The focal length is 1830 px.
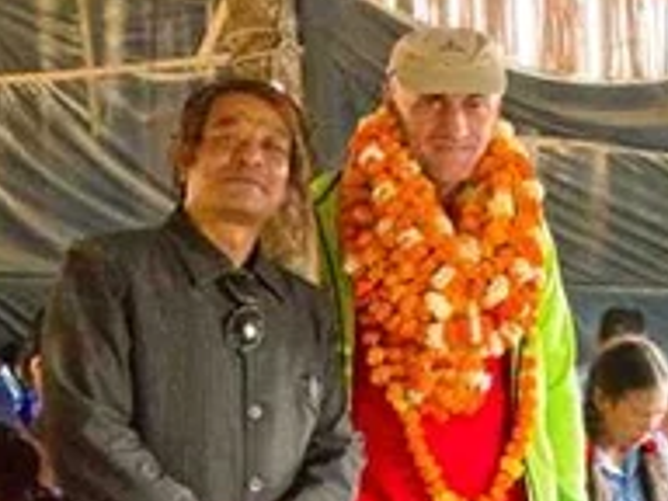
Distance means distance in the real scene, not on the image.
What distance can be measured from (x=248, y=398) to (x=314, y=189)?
587 mm

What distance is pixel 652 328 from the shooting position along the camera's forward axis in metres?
9.47

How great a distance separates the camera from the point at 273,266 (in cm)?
324

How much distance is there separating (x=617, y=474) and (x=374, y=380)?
2198mm

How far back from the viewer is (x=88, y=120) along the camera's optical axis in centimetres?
960

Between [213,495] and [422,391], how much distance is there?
0.54m

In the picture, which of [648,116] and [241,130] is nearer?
[241,130]

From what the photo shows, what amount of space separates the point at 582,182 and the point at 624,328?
1542 millimetres

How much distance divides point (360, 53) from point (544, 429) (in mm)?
5745

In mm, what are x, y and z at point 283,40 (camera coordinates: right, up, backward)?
(-101, 421, -3723)

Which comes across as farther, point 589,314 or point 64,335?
point 589,314

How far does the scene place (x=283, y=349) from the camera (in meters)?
3.16

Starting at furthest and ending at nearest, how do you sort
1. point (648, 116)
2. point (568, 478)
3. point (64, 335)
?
1. point (648, 116)
2. point (568, 478)
3. point (64, 335)

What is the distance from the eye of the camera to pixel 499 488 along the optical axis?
3.51 m

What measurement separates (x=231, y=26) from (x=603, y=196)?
5.90 meters

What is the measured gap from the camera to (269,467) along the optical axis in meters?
3.15

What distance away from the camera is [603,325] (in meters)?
8.55

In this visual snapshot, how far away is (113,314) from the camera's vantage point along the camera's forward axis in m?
3.07

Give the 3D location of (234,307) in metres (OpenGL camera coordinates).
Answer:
(-0.17, -0.10, -3.12)

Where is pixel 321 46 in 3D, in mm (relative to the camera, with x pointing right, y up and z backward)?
(-59, 1004, -9178)

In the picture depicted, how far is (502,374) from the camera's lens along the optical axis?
358cm

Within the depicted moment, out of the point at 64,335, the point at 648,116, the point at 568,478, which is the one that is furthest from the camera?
the point at 648,116

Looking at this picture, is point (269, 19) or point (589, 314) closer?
point (269, 19)
